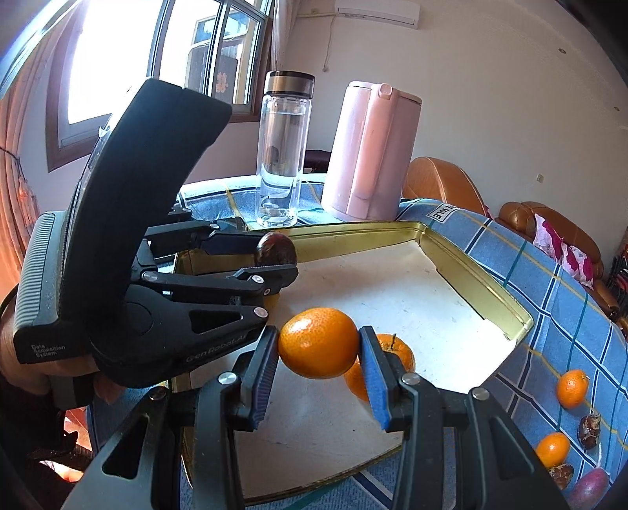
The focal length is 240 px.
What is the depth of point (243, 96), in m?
1.625
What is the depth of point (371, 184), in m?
0.289
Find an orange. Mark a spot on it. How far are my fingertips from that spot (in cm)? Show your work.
Where the fingertips would meet: pixel (318, 336), depth ≈ 12.9 cm
Orange: pixel (319, 342), depth ≈ 10.1 cm
Forward = object depth − fingertip depth = 10.1 − 12.9 = -2.8 cm
Right of the fingertips ≈ 0.0 cm
Down from the fingertips ≈ -0.5 cm
Total distance = √(forward² + right² + down²) = √((-2.8)² + 0.0² + (-0.5)²) = 2.8 cm
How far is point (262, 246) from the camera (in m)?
0.174
